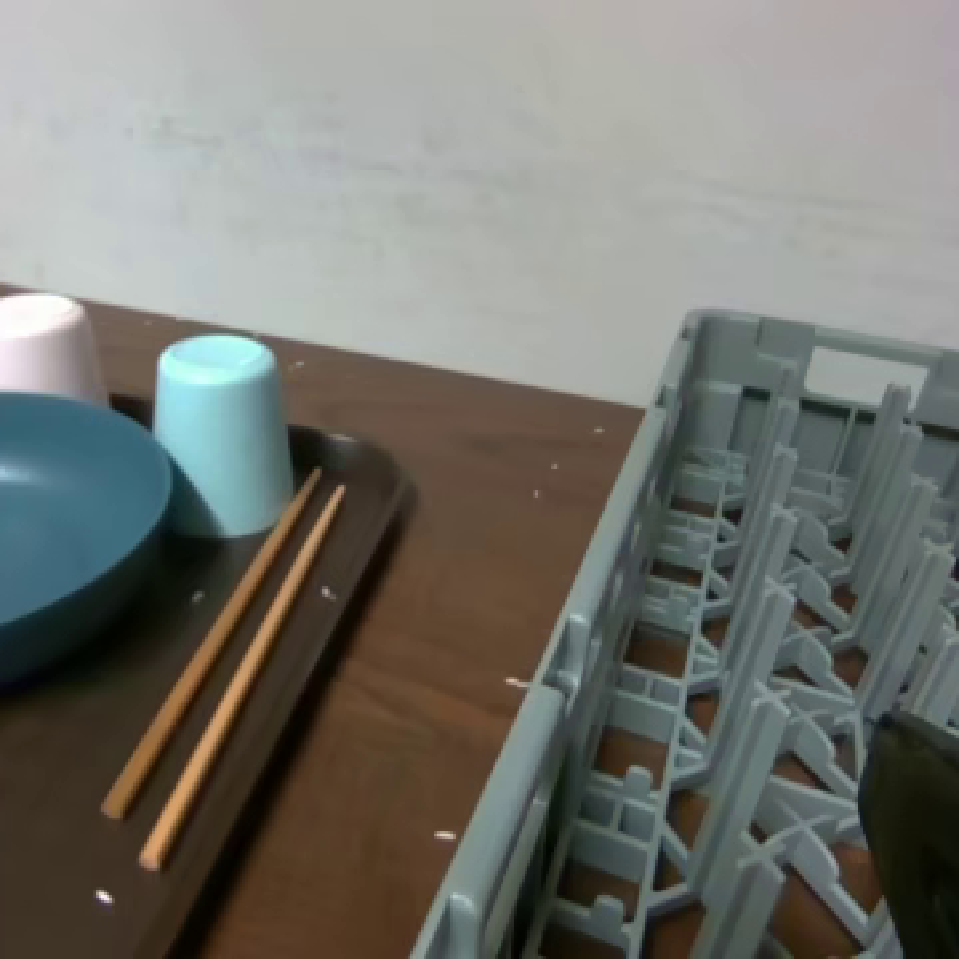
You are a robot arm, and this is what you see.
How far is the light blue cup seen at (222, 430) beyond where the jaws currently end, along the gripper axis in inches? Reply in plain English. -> The forward distance from the fingertips along the tool axis to the light blue cup seen at (222, 430) is 12 inches.
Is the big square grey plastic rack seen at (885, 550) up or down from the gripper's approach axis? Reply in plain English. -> For pointing at the big square grey plastic rack seen at (885, 550), the required vertical shift in the end effector's frame is down.
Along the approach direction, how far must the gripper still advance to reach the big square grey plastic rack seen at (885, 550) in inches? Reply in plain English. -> The forward distance from the fingertips along the tool axis to the big square grey plastic rack seen at (885, 550) is 10 inches.
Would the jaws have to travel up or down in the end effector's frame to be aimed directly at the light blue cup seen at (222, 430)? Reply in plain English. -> In the end effector's frame, pointing straight at the light blue cup seen at (222, 430) requires the gripper to move down.
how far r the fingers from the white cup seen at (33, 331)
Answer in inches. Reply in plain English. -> Straight-line range from the fingertips to the white cup seen at (33, 331): 16 inches.
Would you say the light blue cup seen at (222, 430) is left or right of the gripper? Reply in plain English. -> From the hand's current position, the light blue cup seen at (222, 430) is to the left.
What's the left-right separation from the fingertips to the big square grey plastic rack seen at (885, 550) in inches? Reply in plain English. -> The arm's lateral step to align the jaws with the big square grey plastic rack seen at (885, 550) is 8 inches to the right.
